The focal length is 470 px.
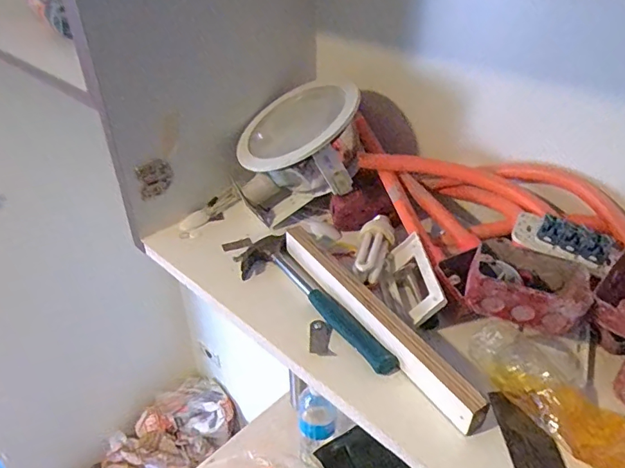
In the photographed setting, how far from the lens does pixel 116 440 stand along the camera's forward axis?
5.733 feet

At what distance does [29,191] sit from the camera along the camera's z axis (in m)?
1.15

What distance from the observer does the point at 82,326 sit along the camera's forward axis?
1.57m

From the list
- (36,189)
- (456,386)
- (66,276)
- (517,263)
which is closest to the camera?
(456,386)

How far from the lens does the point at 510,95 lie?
0.66m

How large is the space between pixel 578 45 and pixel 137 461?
1.80 m

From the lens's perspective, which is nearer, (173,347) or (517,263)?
(517,263)

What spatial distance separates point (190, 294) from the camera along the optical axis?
158.9 cm

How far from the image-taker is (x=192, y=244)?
68.3cm

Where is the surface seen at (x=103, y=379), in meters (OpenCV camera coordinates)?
(-0.749, 0.523, 1.705)

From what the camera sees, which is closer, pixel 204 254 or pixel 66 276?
pixel 204 254

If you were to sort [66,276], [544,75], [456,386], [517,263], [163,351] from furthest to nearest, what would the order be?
[163,351] > [66,276] > [544,75] > [517,263] > [456,386]

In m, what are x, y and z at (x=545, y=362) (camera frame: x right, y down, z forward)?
(0.232, 0.128, 0.472)

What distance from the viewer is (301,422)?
3.142ft

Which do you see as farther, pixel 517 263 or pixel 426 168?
pixel 426 168

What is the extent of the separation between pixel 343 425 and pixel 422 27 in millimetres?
783

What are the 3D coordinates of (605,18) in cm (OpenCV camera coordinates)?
(34.6, -25.4, 56.2)

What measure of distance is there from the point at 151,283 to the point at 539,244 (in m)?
1.26

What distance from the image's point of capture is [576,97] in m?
0.62

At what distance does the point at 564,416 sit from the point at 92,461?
179.0 centimetres

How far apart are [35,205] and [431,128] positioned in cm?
100.7

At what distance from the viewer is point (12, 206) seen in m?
1.17

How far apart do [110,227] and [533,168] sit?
111.6 cm
